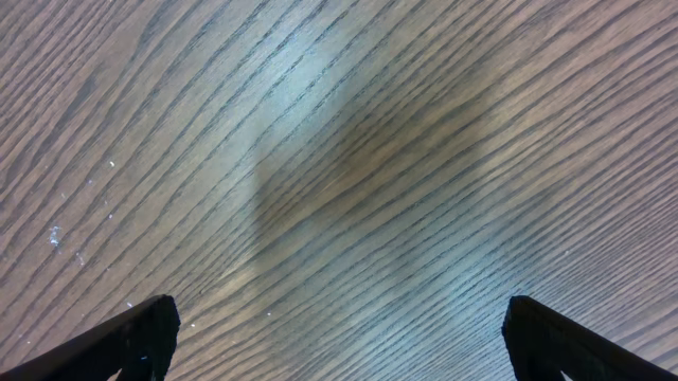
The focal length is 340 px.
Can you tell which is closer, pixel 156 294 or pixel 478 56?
pixel 478 56

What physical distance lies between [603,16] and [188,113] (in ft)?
0.661

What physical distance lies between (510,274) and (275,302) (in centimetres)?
13.0

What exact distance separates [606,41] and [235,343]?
0.815 feet

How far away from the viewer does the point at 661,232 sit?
177mm

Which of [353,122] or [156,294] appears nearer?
[353,122]

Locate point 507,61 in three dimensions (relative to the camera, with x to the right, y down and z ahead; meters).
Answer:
(0.081, -0.060, 0.161)

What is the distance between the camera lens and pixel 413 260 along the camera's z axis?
0.610ft

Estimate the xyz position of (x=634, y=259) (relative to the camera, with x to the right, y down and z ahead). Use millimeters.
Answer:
(159, 38, 181)

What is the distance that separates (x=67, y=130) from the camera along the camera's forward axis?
0.177 metres

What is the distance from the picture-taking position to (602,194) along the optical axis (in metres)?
0.174

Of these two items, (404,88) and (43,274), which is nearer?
(404,88)

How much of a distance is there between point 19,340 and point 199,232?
13.8cm

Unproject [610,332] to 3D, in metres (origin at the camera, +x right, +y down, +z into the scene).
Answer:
(0.155, 0.081, 0.192)

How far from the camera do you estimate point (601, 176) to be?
0.565 ft

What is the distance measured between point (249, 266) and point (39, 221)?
0.119m

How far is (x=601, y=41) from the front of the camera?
0.158 metres

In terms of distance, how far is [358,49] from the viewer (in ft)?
0.533

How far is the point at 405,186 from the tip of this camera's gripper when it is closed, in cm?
9.7

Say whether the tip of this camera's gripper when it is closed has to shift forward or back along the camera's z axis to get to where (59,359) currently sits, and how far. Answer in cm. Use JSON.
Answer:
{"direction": "back", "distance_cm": 3.4}

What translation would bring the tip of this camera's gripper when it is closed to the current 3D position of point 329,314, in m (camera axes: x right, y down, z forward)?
(-0.003, 0.037, 0.101)

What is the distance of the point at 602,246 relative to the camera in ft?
0.591

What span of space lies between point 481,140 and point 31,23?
227 mm

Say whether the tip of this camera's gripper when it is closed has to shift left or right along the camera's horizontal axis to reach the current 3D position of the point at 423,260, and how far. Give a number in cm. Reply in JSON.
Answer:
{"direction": "right", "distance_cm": 4.7}

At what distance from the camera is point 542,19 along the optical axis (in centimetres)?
15.7
